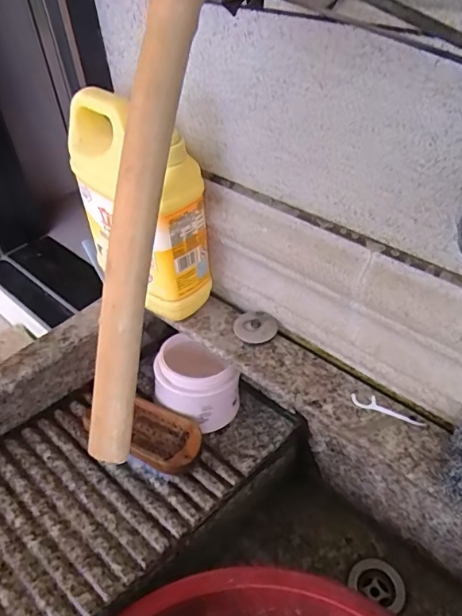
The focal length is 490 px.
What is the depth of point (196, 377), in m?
0.527
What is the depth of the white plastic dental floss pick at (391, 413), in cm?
45.6
